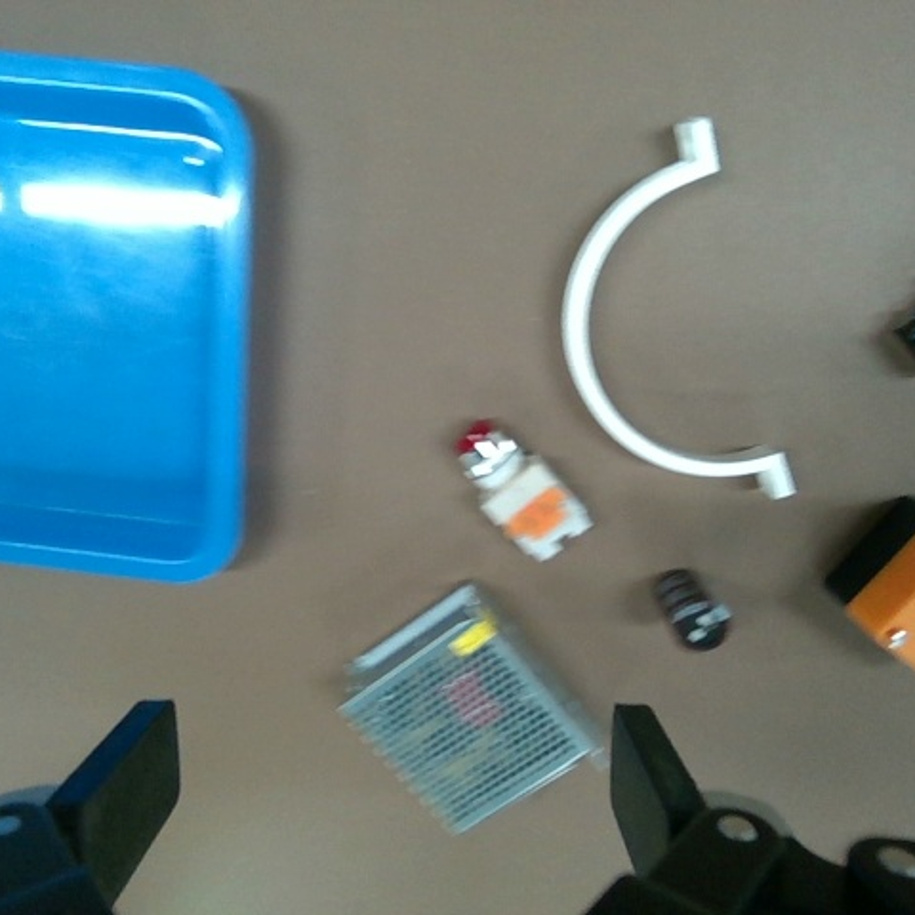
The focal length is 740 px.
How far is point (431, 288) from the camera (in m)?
0.394
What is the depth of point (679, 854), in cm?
9.9
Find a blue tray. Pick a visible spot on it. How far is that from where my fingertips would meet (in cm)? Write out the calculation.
Where the fingertips would meet: at (394, 745), depth ≈ 16.4 cm
Blue tray: at (39, 218), depth ≈ 39.3 cm
Ahead = object depth - fingertip depth = 39.3 - 16.4 = 22.9 cm
Right of the fingertips ≈ -20.5 cm
Down from the fingertips ≈ -19.5 cm
Distance = sqrt(ahead^2 + right^2 + down^2) = sqrt(22.9^2 + (-20.5)^2 + (-19.5)^2) = 36.4 cm
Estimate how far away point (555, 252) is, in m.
0.386
